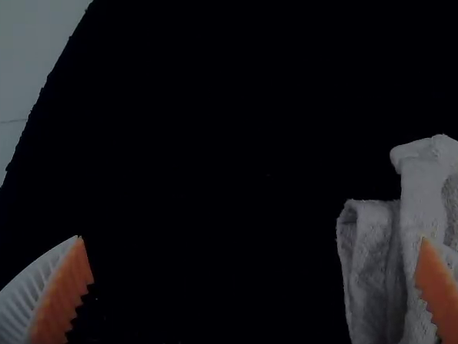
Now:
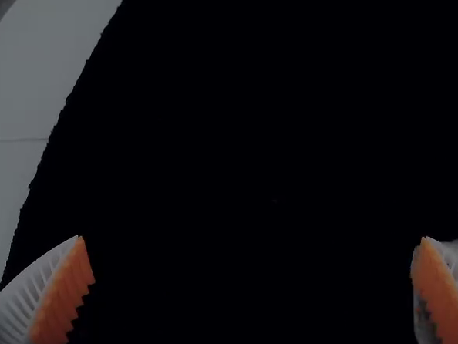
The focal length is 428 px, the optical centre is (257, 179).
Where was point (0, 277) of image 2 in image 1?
out of view
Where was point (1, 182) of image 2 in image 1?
out of view
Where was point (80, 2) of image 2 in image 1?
out of view
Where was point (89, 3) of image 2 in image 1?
out of view
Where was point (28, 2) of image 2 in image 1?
out of view
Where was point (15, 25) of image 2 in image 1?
out of view
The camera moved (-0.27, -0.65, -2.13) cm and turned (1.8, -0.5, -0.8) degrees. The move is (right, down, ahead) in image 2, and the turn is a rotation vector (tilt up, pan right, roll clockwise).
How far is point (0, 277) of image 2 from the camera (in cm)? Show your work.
Same point in image 1: out of view, so can't triangulate
Estimated depth ≈ 21.6 cm
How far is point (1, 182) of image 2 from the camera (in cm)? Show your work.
Same point in image 1: out of view, so can't triangulate
Estimated depth ≈ 26.1 cm
